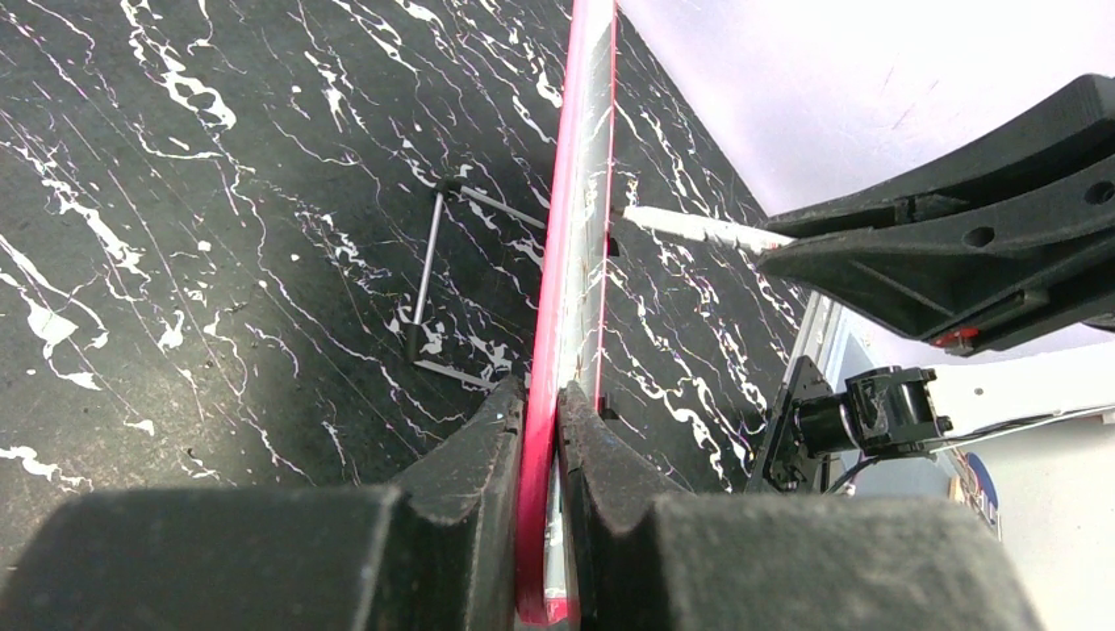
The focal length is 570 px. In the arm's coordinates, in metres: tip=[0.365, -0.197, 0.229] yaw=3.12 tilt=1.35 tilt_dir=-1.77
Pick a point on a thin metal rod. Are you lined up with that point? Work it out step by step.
Thin metal rod: at (474, 193)
Going straight down, the gripper lands at: (295, 481)
Error right in the image ≈ 0.096 m
Error up in the image ≈ 0.229 m
Image right, in the arm's axes = (cos(yaw), sin(yaw)) = (cos(3.12), sin(3.12)) = (-1.000, 0.022)
Image up, in the arm's axes = (-sin(yaw), cos(yaw)) = (-0.022, -1.000)
Move = error right · image right + error up · image up = 0.096 · (-1.000, 0.022) + 0.229 · (-0.022, -1.000) = (-0.101, -0.227) m
Target = tip + move = (0.365, -0.197) + (-0.101, -0.227) = (0.264, -0.424) m
Length of the move = √((-0.101)² + (-0.227)²) = 0.248 m
Lined up (within 0.02 m)? 0.248 ≥ 0.02, so no
